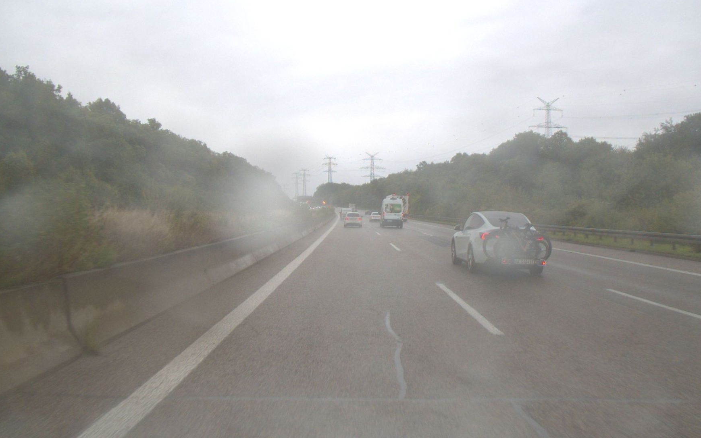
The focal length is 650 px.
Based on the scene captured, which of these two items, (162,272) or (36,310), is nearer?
(36,310)

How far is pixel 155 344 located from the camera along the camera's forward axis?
24.7ft

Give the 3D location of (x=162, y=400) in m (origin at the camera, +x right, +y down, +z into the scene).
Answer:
(-1.55, 1.43, 5.45)

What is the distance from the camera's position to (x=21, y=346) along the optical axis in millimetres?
5713

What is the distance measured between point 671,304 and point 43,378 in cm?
1026

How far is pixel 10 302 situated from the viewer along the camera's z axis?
5698mm

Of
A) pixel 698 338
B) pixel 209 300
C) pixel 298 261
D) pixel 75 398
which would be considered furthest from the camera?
pixel 298 261

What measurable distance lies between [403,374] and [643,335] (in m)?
3.79

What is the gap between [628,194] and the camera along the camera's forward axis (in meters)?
44.9

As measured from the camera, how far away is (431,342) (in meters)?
7.87

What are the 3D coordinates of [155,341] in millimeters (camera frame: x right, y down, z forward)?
(-2297, 1376, 7787)

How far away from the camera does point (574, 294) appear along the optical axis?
1403 centimetres

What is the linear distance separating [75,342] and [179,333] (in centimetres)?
175

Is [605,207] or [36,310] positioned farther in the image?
[605,207]

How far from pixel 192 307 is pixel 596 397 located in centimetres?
665

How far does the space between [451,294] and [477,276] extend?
2702mm

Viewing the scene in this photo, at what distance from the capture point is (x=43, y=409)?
5.16 metres

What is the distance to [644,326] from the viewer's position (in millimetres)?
9118

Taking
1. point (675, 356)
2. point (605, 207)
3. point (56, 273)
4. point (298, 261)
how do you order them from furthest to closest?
point (605, 207)
point (298, 261)
point (675, 356)
point (56, 273)

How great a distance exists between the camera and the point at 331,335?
26.6 ft

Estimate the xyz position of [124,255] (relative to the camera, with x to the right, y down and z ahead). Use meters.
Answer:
(-2.94, 0.45, 8.57)

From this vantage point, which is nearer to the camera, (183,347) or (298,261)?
(183,347)

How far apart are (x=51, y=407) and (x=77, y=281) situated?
2025 mm
